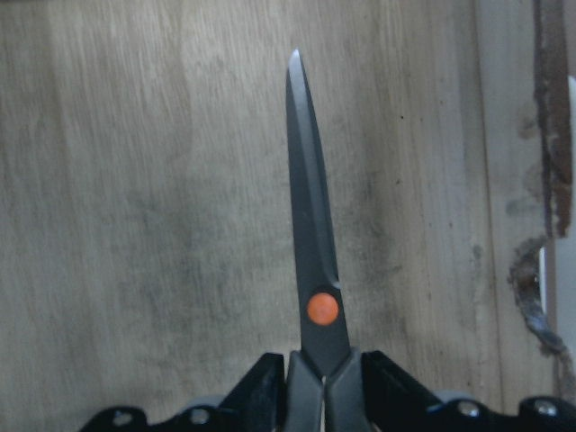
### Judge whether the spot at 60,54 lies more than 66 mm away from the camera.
Yes

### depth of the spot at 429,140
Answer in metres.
0.19 m

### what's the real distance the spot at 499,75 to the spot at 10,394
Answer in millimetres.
234 mm

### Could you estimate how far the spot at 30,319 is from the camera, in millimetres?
175 mm

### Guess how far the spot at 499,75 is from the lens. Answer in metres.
0.15 m

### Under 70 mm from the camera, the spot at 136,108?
No

